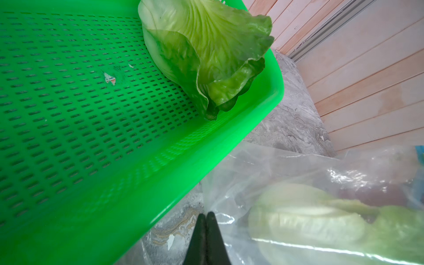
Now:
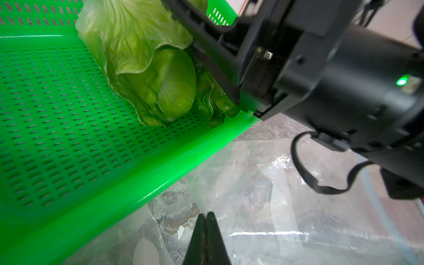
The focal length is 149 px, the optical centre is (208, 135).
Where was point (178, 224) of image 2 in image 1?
[168, 233]
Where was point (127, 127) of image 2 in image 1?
[104, 123]
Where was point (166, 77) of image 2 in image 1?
moved
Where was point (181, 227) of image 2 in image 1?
[171, 236]
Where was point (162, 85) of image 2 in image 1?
moved
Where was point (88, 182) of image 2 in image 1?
[53, 194]
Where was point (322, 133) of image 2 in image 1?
moved
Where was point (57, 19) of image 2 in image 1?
out of view
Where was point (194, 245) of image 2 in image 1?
on the gripper
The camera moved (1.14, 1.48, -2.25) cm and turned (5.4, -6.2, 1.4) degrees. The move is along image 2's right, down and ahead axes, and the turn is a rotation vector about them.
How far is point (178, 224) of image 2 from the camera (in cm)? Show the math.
Match in image 1: (168, 233)
Lens distortion: small, but non-square pixels can throw off triangulation
Estimated depth ~ 17.2 cm
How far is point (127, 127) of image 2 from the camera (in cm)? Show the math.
Match in image 1: (104, 123)
Lens distortion: small
Corrected for the turn = (104, 123) rotated by (-5.4, 6.2, -1.4) degrees = (127, 140)
Disparity in y = 140 - 127 = 13 px
Pixels from centre = 140 - 135 = 5 px
Depth = (focal length * move down - pixels from centre * move ahead) / disparity = (149 * 1.48 - 5 * (-2.25)) / 13 = (220.52 - (-11.25)) / 13 = 231.77 / 13 = 17.8 cm
